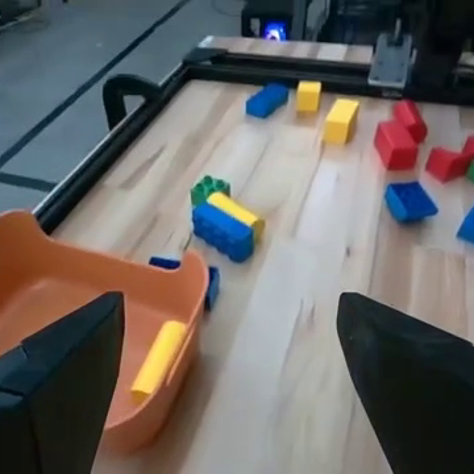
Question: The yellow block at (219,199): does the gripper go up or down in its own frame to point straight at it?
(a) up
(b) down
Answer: b

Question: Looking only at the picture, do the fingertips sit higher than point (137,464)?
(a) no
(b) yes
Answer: b

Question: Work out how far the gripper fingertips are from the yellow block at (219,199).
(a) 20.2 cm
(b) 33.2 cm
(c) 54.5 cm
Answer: b

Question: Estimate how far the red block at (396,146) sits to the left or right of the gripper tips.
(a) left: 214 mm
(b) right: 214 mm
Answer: b

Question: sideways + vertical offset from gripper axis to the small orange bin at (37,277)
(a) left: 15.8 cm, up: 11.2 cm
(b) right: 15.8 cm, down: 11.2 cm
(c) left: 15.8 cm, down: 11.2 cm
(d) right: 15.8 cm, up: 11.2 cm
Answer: c

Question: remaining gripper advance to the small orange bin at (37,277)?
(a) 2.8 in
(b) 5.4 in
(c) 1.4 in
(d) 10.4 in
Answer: d

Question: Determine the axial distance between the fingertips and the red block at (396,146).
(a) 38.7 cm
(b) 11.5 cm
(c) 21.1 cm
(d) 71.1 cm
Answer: a

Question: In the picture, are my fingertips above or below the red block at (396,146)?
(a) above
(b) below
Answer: b

